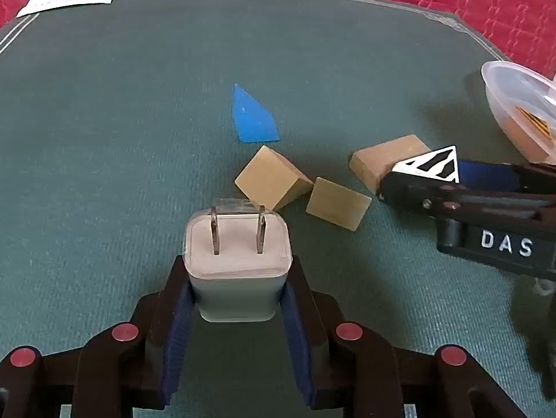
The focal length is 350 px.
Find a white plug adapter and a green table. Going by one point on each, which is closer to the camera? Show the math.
White plug adapter: at (236, 262), depth ≈ 9.6 cm
Green table: at (39, 144), depth ≈ 21.2 cm
Compare the depths: 9.6 < 21.2
Closer: white plug adapter
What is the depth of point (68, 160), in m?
0.202
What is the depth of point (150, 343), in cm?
7.0
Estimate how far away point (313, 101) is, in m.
0.268
